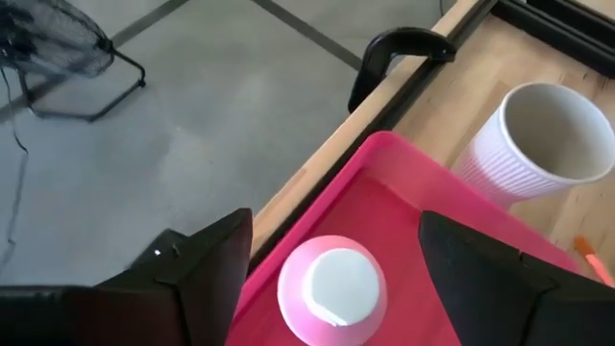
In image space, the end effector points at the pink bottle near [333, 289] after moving down.
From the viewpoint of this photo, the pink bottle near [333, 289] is 11.0 cm away.
